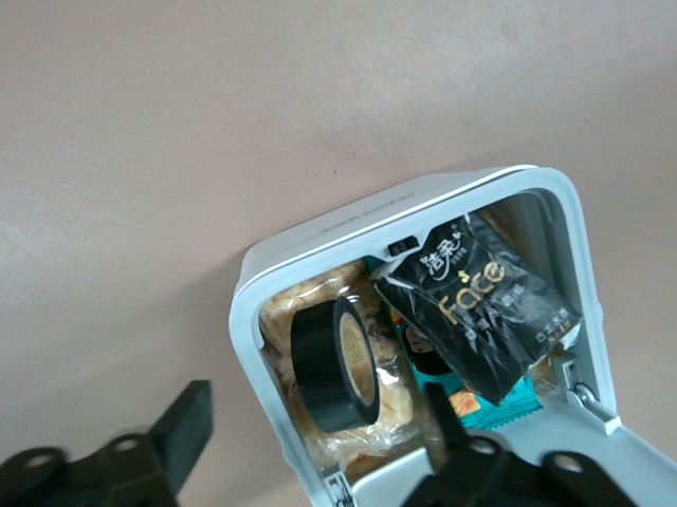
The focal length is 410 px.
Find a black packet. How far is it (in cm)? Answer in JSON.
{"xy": [469, 293], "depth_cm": 16.9}
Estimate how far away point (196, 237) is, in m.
0.255
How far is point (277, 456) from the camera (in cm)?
29.6
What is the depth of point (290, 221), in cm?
26.5
